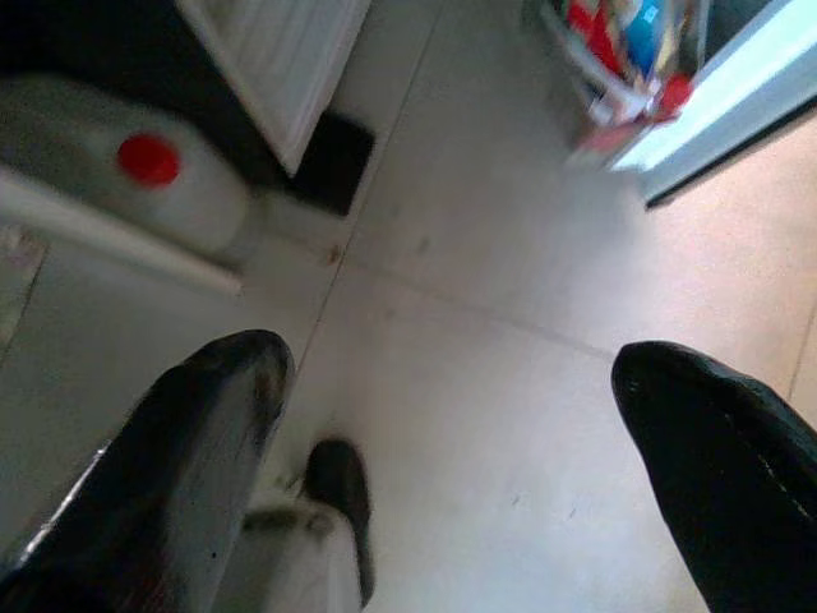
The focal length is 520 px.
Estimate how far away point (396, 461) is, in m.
0.650
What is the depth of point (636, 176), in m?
0.651
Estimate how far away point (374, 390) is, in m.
0.655
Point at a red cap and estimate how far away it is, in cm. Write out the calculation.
Location: (152, 160)
Endpoints: (149, 133), (149, 188)
Apparent size = 188 - 133 = 55 px
Actual size: about 4.8 cm
Depth = focal length * actual size / apparent size = 520 * 4.8 / 55 = 45.4 cm
